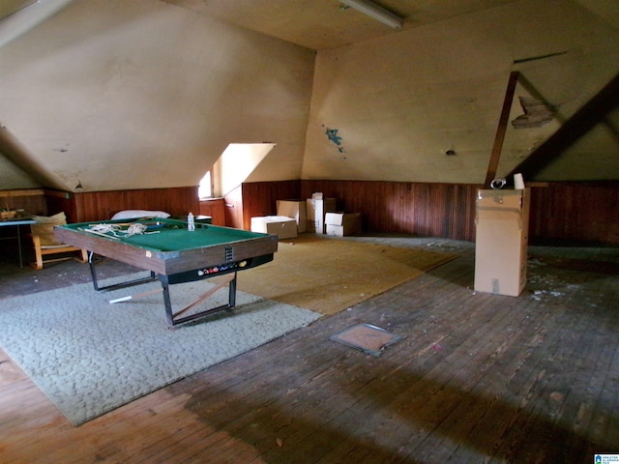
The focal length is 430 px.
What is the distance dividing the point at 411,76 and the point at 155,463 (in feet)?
16.4

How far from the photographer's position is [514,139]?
18.3ft

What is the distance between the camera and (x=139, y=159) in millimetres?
5824

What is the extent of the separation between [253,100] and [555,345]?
456 cm

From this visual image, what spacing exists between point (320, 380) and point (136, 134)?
161 inches

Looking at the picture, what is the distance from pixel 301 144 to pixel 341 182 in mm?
1247

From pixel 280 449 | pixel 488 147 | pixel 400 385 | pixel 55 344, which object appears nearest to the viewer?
pixel 280 449

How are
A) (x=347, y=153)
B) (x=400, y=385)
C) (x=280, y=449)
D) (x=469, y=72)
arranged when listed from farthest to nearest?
(x=347, y=153), (x=469, y=72), (x=400, y=385), (x=280, y=449)

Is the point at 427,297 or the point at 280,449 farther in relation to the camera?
the point at 427,297

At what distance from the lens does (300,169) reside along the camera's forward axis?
838 centimetres

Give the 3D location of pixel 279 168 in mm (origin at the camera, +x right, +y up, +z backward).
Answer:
(-559, 1163, -7902)

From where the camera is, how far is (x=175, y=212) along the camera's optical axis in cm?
686

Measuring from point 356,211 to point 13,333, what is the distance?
19.6ft

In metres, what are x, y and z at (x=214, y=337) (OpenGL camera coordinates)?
(-0.73, -0.81, -3.29)

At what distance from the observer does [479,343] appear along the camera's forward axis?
3145 millimetres

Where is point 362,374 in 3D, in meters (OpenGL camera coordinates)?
(0.33, -0.90, -2.71)

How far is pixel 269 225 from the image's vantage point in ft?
23.4

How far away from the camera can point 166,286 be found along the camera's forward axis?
10.8 feet

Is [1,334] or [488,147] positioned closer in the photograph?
[1,334]

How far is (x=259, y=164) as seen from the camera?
7.41 metres

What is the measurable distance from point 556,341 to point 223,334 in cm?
249

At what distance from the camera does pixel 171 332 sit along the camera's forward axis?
11.1 feet
